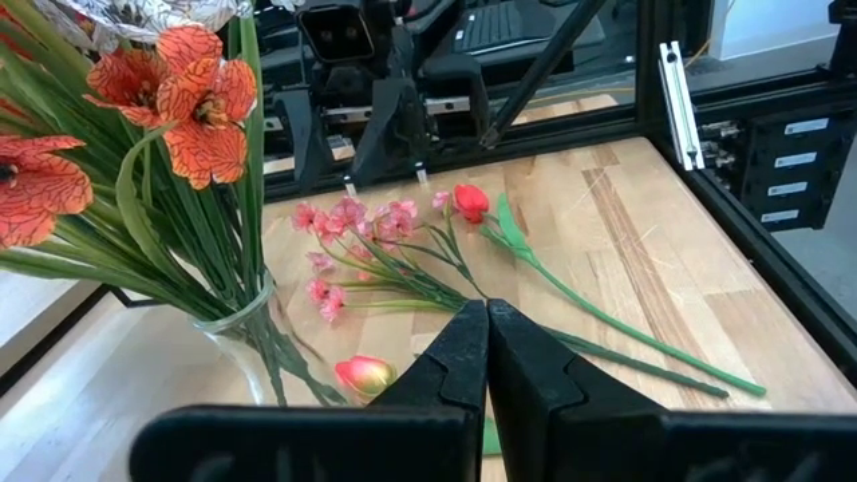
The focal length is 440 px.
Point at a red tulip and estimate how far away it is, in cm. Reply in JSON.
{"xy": [472, 200], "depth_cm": 47.8}
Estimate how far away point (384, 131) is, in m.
0.29
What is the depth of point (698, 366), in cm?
28.8
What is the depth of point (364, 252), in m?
0.44
